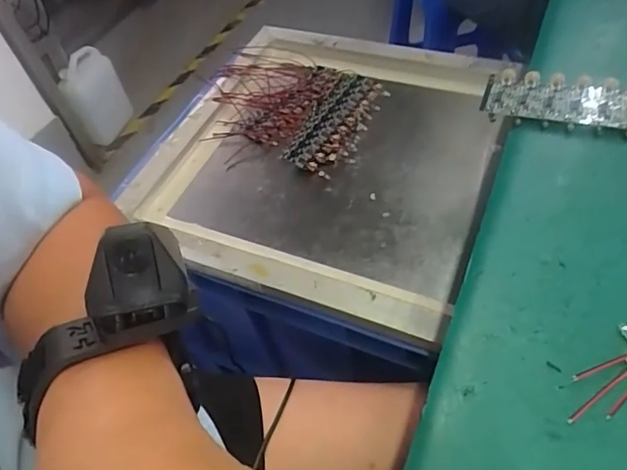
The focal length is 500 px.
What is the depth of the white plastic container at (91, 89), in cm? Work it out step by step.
Edge pixels: (71, 54), (118, 134)
Real size ≈ 26.3 cm
Size in pixels = sqrt((118 - 71)^2 + (134 - 54)^2) = 93 px
Distance = focal length * real size / size in pixels = 500 * 26.3 / 93 = 141.4 cm
